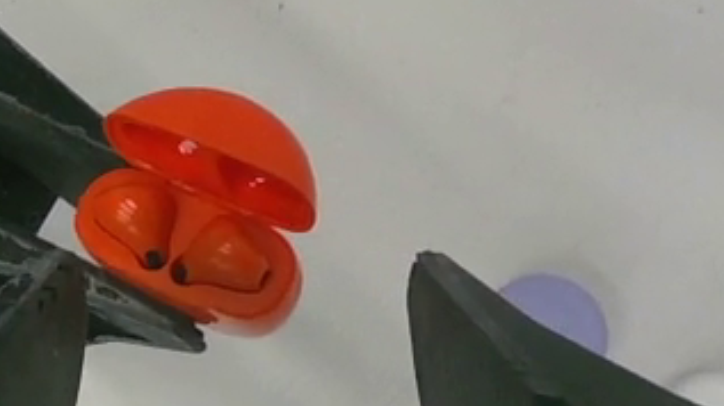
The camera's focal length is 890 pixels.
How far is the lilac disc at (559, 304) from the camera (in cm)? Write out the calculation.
Physical size ~ 4.1 cm
Edge pixels: (513, 282), (607, 328)
Apparent size = sqrt((607 - 513)**2 + (328 - 282)**2) = 105 px
Depth = focal length * physical size / apparent size = 890 * 4.1 / 105 = 34.8 cm
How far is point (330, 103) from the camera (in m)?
0.452
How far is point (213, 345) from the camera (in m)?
0.416
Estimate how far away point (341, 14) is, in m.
0.473
